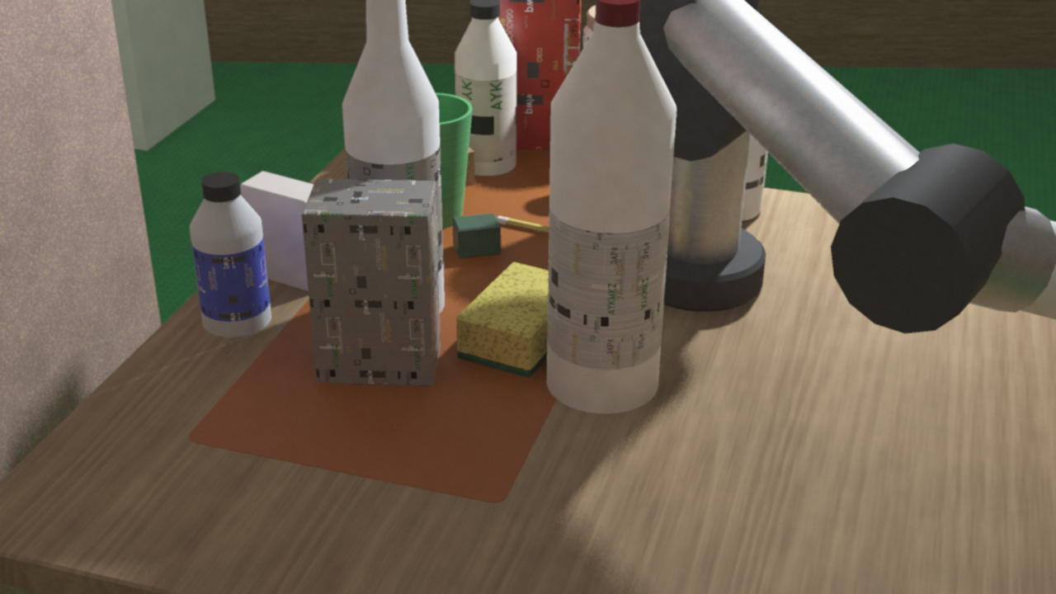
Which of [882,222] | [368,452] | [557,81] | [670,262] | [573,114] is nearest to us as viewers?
[882,222]

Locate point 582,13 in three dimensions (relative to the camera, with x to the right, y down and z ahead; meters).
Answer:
(0.162, -0.838, 4.004)

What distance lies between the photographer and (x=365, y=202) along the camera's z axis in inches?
39.54

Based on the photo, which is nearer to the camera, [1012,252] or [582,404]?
[1012,252]

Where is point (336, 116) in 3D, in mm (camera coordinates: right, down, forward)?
(-529, -497, 3731)

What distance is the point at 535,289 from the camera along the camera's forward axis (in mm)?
1113

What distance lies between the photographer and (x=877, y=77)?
400.8 centimetres

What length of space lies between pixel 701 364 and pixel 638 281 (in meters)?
0.144

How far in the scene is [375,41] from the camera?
3.393 feet

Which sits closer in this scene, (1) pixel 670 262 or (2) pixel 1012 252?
(2) pixel 1012 252

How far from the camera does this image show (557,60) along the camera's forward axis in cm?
139.7

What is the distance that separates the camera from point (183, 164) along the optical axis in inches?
136.08

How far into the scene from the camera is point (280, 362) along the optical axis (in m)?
1.089

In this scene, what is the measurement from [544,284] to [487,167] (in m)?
0.300

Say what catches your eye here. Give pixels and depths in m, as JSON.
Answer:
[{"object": "box", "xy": [373, 280], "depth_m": 1.014}]

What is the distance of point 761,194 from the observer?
1.303 m

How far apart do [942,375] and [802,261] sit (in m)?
0.203

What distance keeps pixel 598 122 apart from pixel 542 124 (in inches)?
20.66
